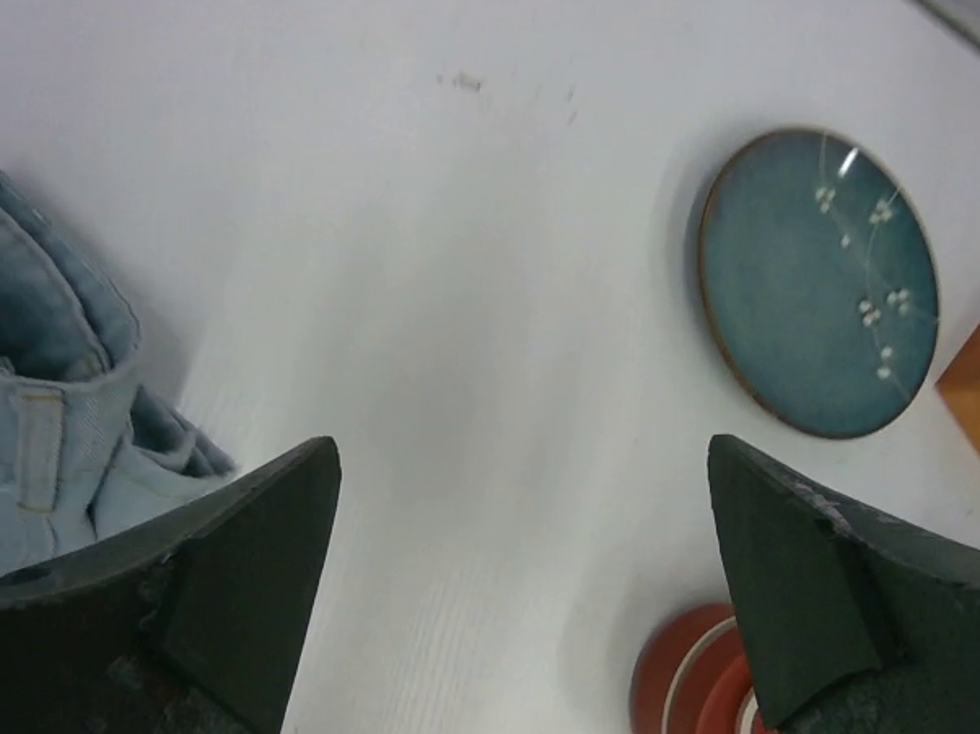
Give me the depth of the blue-grey cloth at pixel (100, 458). Answer in a sentence.
Answer: The camera is 23.1cm from the blue-grey cloth.
The teal plate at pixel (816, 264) is how far from the camera? Tell me briefly.
Answer: Close to 44.3cm.
State the lateral offset of the teal plate with respect to the gripper tips. Reply in plain English.
Answer: 20.5cm to the right to line up with the teal plate.
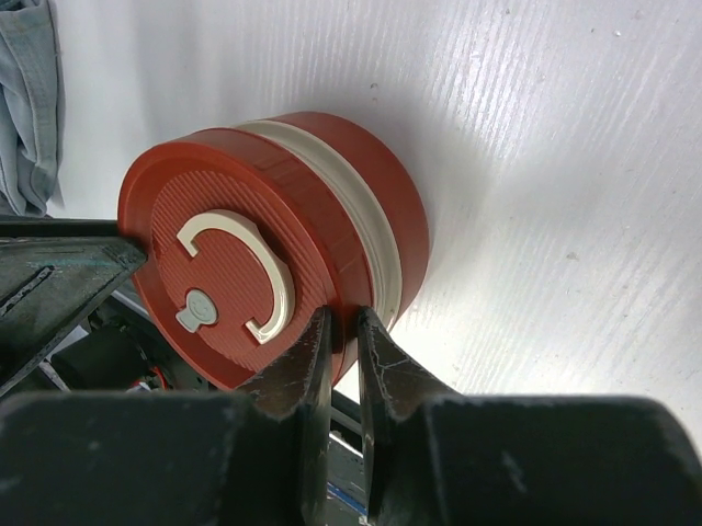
Give me the depth of the blue-grey cloth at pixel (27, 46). Answer in a sentence.
Answer: The camera is 27.1cm from the blue-grey cloth.
The cream C-shaped handle is how far from the camera? Tell me briefly.
Answer: Close to 14.5cm.
State the lateral offset of the cream C-shaped handle with respect to the gripper tips. Reply in plain English.
Answer: 4.0cm to the left to line up with the cream C-shaped handle.
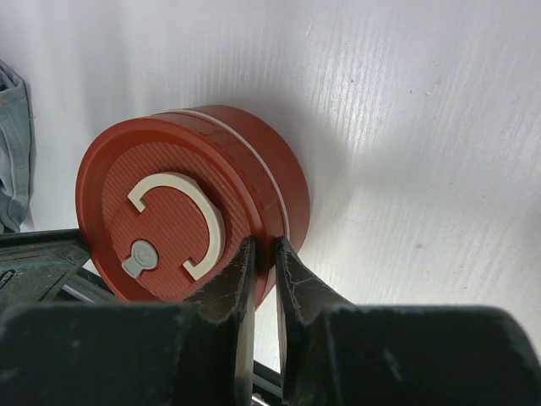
Give me the depth of the blue-grey cloth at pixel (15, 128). Answer in a sentence.
Answer: The camera is 29.2cm from the blue-grey cloth.
The cream C-shaped handle is how far from the camera? Tell me briefly.
Answer: Close to 14.9cm.
State the lateral offset of the cream C-shaped handle with respect to the gripper tips. Reply in plain English.
Answer: 4.3cm to the left to line up with the cream C-shaped handle.
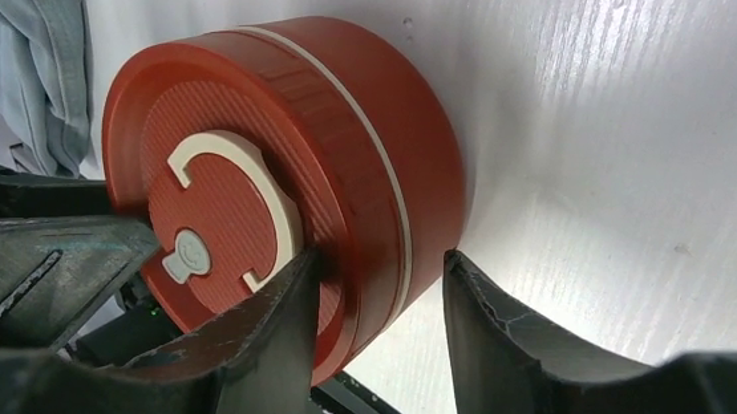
Give me the depth of the blue-grey cloth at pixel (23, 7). Answer in a sentence.
Answer: The camera is 29.6cm from the blue-grey cloth.
State the lateral offset of the blue-grey cloth with respect to the gripper tips. Reply in plain English.
Answer: 20.8cm to the left to line up with the blue-grey cloth.
